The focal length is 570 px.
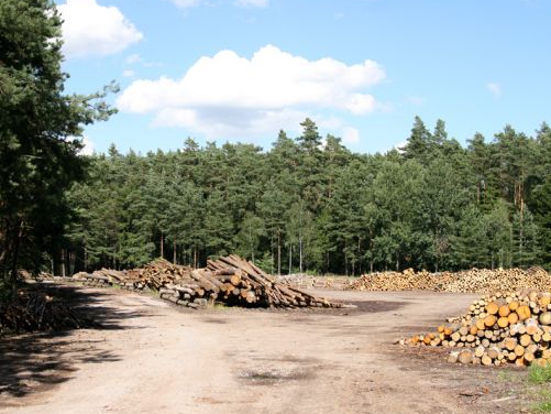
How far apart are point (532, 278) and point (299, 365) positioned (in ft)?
115

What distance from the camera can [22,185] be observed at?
1569 cm

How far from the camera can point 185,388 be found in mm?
9637

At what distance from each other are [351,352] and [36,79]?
1103 centimetres

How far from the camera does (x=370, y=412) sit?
8.12 m

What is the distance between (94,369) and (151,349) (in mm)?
2665

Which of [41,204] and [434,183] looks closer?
[41,204]

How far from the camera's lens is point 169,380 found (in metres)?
10.3

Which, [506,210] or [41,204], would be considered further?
[506,210]

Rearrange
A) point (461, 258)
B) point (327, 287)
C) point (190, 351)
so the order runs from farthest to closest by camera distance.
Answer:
1. point (461, 258)
2. point (327, 287)
3. point (190, 351)

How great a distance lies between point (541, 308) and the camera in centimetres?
1260

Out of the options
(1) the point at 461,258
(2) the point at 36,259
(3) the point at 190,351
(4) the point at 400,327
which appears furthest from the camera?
(1) the point at 461,258

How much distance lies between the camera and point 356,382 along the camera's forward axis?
33.4 feet

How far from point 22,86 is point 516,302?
1323 centimetres

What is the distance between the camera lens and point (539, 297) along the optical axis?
13055 millimetres

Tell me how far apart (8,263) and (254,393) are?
80.3 ft

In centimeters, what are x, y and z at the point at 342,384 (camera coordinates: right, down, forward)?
(117, 310, 999)

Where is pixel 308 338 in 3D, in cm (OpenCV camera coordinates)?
(94, 377, 1642)

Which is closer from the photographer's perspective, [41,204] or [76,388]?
[76,388]

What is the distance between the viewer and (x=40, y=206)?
24026mm

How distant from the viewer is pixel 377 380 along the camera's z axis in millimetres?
10356

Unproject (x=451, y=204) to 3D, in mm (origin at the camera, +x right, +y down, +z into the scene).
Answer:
(21770, -337, 71391)

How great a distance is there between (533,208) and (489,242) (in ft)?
58.6
